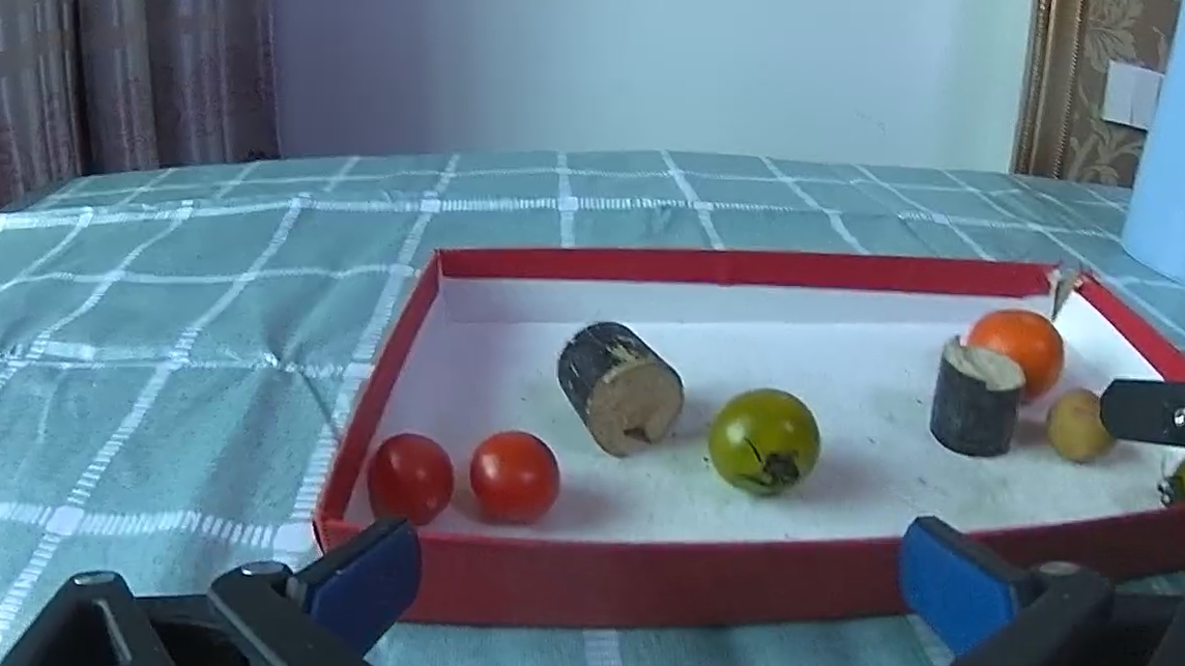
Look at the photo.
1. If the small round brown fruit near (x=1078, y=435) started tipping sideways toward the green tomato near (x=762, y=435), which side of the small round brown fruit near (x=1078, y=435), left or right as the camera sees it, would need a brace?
Left
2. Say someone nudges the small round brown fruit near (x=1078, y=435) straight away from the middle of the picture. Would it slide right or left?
Right
